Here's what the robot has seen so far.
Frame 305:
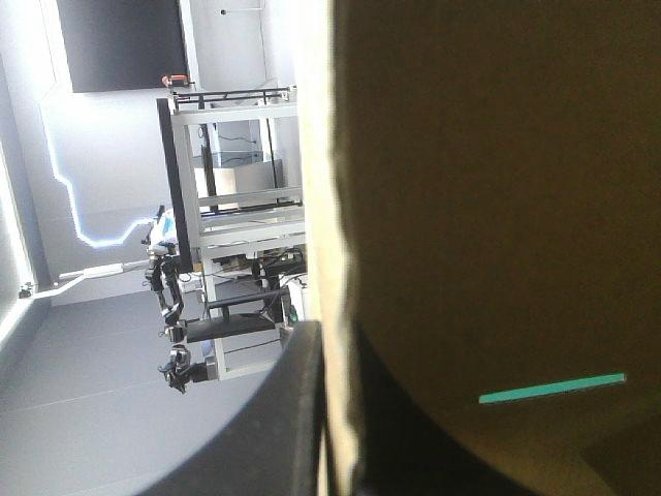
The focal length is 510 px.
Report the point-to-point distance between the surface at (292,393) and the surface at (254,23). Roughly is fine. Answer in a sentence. Measured in 3D, the distance from the surface at (292,393) to the surface at (254,23) is 4.8 meters.
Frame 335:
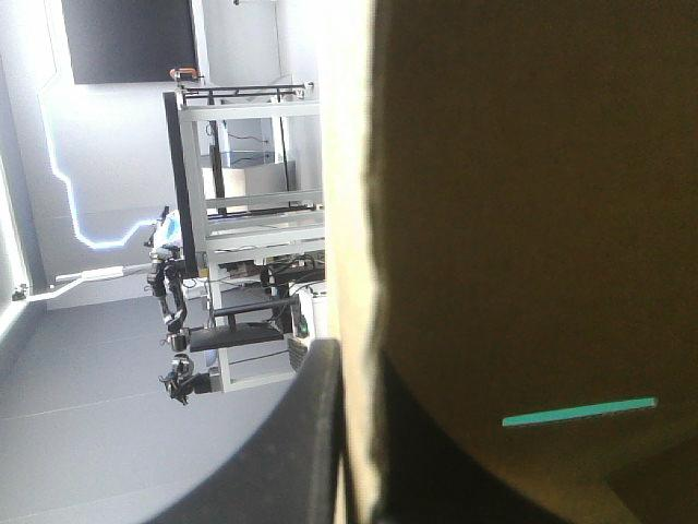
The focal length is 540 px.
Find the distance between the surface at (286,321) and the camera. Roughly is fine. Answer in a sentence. The distance from the camera to the surface at (286,321) is 2.9 meters.
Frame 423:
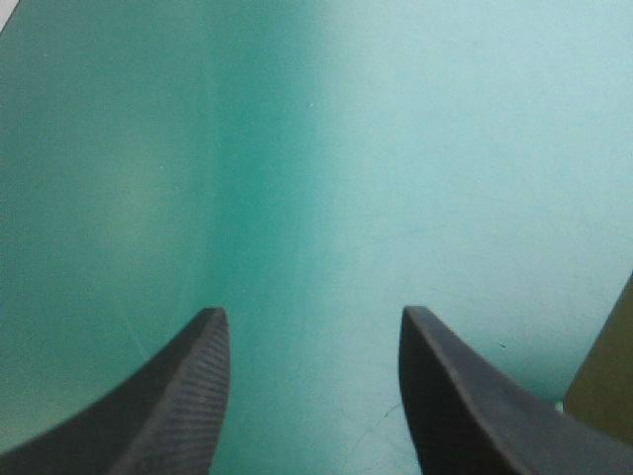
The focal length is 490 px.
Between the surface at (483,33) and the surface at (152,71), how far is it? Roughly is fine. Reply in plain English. Straight-line distance, the surface at (152,71) to the surface at (483,33): 0.3 meters.
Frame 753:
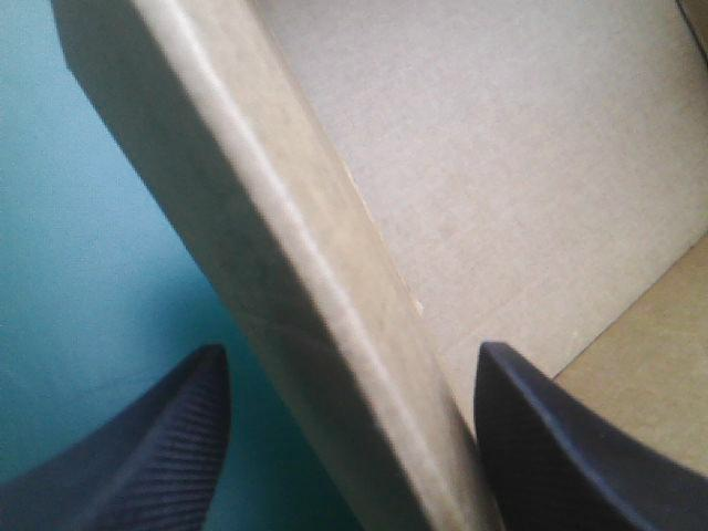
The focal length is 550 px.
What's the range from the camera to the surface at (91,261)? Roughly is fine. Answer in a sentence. From where the picture was taken, the surface at (91,261) is about 0.3 meters away.
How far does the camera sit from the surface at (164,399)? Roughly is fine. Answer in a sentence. The surface at (164,399) has a depth from the camera of 0.1 meters.
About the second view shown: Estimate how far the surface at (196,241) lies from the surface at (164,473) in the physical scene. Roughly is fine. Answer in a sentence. The Euclidean distance from the surface at (164,473) to the surface at (196,241) measures 1.3 meters.
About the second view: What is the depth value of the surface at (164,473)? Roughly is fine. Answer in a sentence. Relative to the camera, the surface at (164,473) sits at a depth of 2.9 meters.
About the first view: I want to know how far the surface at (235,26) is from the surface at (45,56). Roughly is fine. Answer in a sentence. The surface at (45,56) lies at a distance from the surface at (235,26) of about 1.5 meters.
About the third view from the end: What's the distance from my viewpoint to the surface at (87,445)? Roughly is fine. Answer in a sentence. The camera is separated from the surface at (87,445) by 3.1 meters.
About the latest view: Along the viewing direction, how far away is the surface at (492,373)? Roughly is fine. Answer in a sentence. From where the picture was taken, the surface at (492,373) is about 0.1 meters away.
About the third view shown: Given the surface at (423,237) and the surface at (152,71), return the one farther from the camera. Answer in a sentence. Comparing the surface at (423,237) with the surface at (152,71), the object at greater depth is the surface at (152,71).
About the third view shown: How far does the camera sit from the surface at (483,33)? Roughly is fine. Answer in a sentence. From where the picture was taken, the surface at (483,33) is about 0.4 meters away.
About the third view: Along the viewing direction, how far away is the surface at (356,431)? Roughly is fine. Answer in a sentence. The camera sees the surface at (356,431) at a depth of 0.3 meters.
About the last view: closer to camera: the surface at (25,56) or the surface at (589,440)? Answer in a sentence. Of the surface at (589,440) and the surface at (25,56), the one nearer the lens is the surface at (589,440).
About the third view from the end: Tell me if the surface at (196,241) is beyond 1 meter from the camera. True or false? true
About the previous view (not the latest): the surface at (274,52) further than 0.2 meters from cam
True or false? true
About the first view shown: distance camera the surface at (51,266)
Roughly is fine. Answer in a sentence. The surface at (51,266) is at a depth of 4.3 meters.
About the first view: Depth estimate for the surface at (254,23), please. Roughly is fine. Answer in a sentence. The distance between the lens and the surface at (254,23) is 4.5 meters.
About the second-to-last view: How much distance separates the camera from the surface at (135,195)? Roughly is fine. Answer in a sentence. The surface at (135,195) sits 0.3 meters from the camera.
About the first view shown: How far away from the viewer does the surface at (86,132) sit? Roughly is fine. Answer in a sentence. In camera coordinates, the surface at (86,132) has a depth of 4.2 meters.
